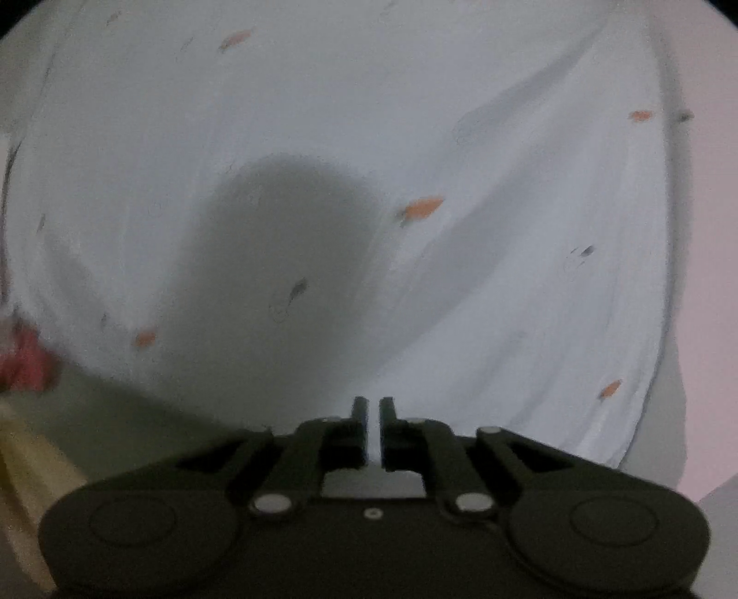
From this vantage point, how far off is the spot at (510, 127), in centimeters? ~40.9 cm.
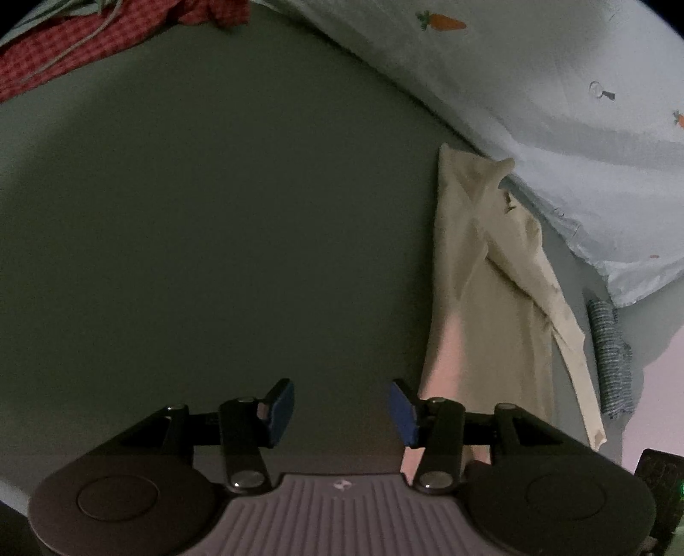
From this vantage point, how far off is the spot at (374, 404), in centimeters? ~25.3 cm.
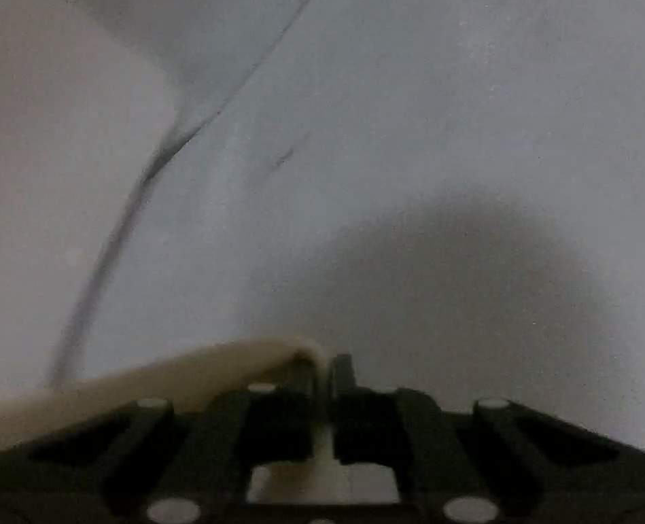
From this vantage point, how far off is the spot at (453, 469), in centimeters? ~6.8 cm.
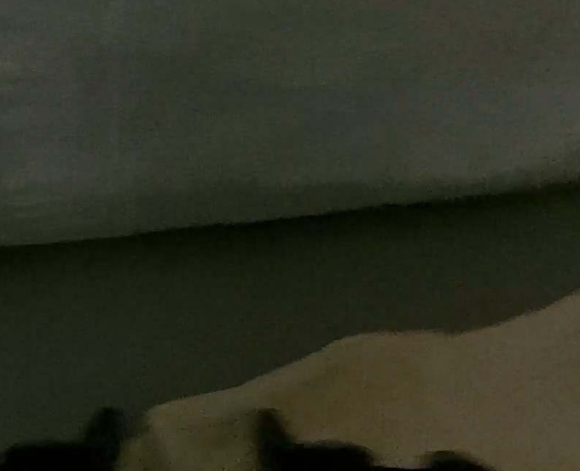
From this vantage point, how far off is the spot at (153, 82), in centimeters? ~16.5 cm.
